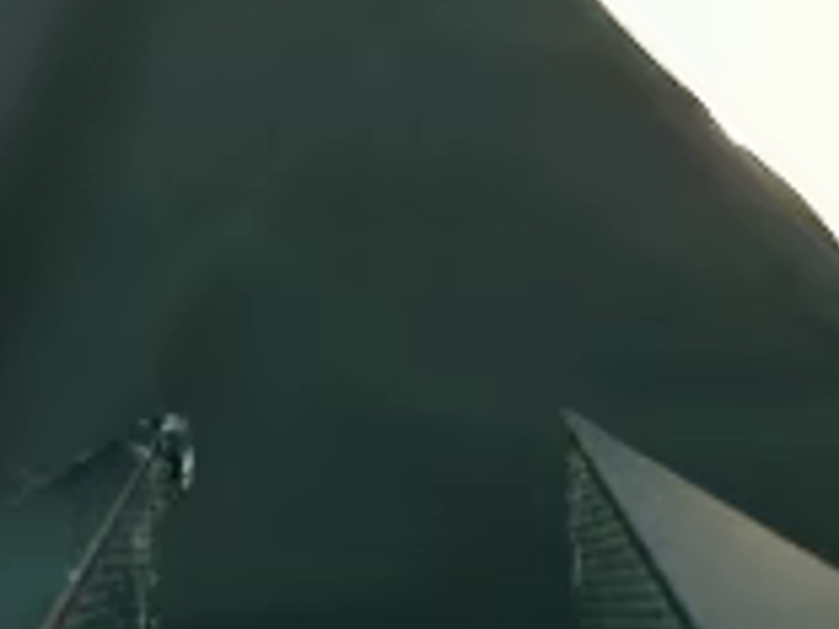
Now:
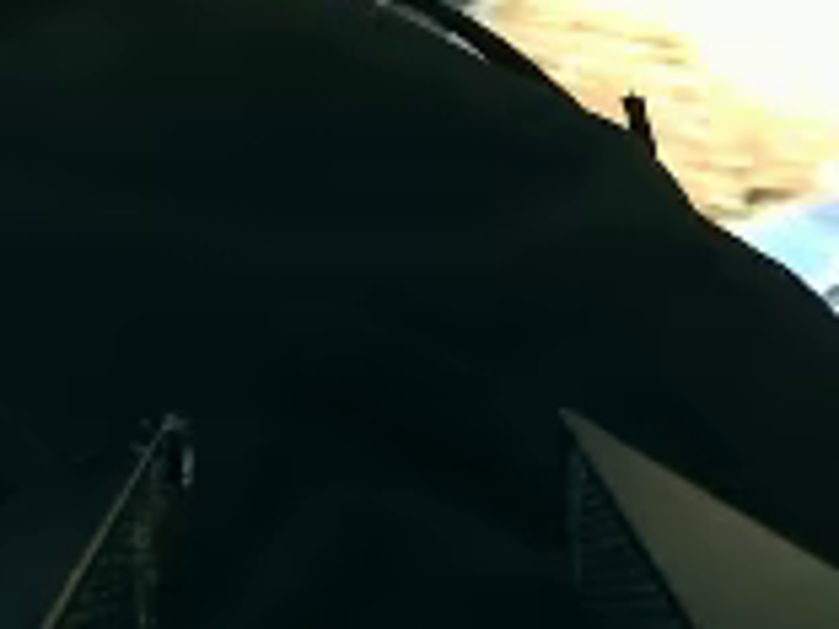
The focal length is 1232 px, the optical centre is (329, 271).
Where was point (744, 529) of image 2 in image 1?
on the gripper
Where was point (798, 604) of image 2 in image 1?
on the gripper
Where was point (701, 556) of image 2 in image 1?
on the gripper
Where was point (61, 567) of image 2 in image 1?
on the gripper
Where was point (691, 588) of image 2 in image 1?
on the gripper
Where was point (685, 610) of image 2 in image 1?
on the gripper
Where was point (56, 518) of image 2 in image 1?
on the gripper
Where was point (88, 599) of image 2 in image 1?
on the gripper
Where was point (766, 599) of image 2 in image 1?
on the gripper
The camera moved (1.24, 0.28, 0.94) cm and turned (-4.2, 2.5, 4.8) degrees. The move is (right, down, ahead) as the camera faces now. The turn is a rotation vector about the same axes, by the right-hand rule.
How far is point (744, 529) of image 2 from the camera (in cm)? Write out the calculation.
Same point in image 1: it moves with the camera, so can't triangulate
Depth: about 12.8 cm
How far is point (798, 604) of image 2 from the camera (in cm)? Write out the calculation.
Same point in image 1: it moves with the camera, so can't triangulate
Depth: about 11.1 cm
